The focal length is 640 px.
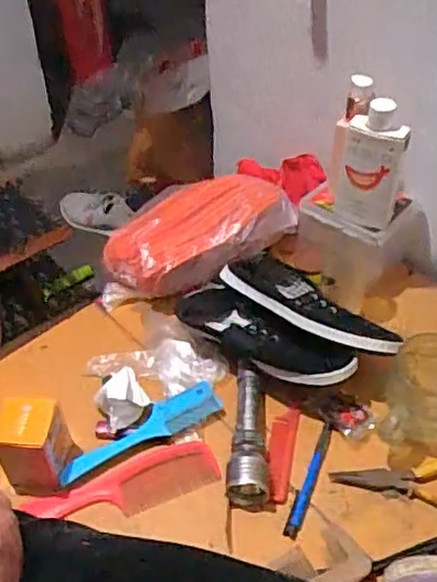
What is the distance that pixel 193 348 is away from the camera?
29.56 inches

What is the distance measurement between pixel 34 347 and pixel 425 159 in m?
0.511

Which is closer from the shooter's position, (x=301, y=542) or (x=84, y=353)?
(x=301, y=542)

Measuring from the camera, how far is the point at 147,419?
679 mm

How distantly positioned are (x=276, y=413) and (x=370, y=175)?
11.13 inches

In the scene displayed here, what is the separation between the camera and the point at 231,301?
2.582ft

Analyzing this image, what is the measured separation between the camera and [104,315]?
31.91 inches

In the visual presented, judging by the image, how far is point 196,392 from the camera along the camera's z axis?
0.698 meters

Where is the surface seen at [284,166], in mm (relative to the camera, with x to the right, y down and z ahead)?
(91, -173, 899)

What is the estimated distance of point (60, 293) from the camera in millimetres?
1504

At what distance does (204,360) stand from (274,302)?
108mm

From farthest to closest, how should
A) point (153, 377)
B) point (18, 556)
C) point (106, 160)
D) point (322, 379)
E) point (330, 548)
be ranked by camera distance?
point (106, 160), point (153, 377), point (322, 379), point (330, 548), point (18, 556)

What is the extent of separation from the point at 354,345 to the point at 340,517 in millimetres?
169

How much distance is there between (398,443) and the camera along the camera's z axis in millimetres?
668

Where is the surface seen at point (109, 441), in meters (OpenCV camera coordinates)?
(-0.116, 0.161, 0.670)

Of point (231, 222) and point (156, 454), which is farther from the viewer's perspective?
point (231, 222)

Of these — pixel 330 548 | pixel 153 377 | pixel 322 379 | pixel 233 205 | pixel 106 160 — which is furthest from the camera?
pixel 106 160

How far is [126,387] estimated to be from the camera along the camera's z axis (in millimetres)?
683

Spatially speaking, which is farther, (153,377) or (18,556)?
(153,377)

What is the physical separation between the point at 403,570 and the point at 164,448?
254 millimetres

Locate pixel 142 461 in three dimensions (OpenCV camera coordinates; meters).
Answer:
(-0.078, 0.176, 0.653)

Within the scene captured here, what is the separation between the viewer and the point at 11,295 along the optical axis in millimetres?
1477

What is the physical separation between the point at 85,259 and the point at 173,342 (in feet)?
2.914
